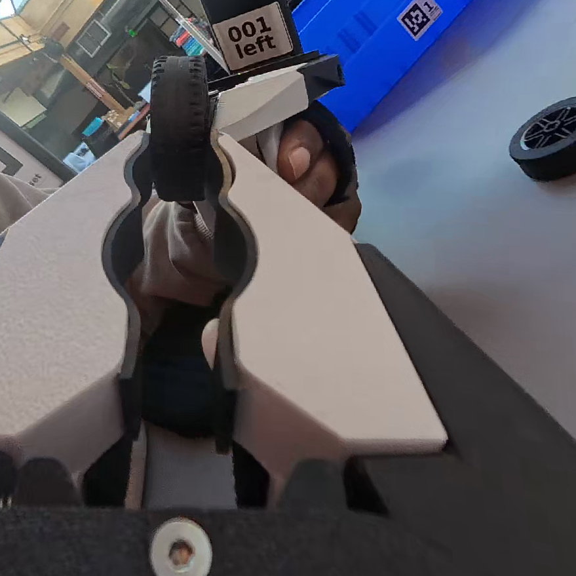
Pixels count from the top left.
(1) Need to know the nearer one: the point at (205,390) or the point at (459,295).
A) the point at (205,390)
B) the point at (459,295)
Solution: B) the point at (459,295)
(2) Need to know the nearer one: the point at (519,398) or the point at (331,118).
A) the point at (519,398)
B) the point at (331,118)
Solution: A) the point at (519,398)
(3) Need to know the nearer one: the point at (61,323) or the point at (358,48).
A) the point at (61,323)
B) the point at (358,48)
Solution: A) the point at (61,323)
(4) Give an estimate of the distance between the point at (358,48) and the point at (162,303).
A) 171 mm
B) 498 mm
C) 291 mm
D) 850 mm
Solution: C) 291 mm
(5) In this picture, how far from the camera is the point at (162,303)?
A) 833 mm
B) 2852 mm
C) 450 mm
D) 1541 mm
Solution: C) 450 mm
